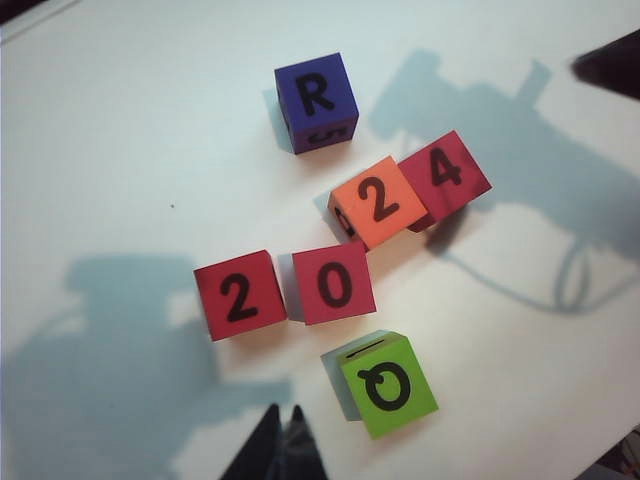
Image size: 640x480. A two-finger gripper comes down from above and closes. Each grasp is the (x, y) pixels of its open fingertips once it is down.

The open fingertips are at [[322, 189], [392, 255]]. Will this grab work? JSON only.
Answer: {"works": true}

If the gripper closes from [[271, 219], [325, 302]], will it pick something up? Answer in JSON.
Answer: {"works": false, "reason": "finger_hits_object"}

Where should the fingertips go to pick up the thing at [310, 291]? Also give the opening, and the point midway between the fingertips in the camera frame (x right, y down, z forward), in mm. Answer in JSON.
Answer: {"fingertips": [[326, 183], [398, 252]], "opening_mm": 77, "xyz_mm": [26, -18, 349]}

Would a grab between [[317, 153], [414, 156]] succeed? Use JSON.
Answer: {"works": false, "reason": "finger_hits_object"}

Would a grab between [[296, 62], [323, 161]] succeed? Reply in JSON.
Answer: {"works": true}

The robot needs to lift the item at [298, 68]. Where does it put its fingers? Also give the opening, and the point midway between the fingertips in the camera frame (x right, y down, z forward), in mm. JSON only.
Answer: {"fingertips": [[270, 121], [359, 98]], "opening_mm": 73, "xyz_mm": [-10, -104, 359]}

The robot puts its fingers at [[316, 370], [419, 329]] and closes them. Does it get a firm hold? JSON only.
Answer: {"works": true}

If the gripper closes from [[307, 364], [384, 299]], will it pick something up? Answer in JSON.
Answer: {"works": false, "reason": "slips"}

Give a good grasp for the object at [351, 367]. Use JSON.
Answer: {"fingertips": [[336, 400], [425, 359]]}

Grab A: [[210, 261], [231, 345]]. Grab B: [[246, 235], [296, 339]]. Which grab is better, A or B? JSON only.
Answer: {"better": "A", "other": "blocked"}

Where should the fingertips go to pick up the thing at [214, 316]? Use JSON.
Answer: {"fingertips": [[247, 243], [257, 345]]}

